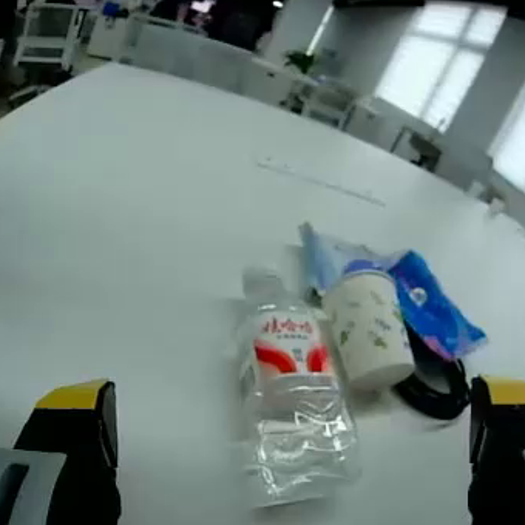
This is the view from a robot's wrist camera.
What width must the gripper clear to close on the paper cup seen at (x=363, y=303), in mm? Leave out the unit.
54
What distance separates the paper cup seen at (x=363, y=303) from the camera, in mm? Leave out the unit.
245
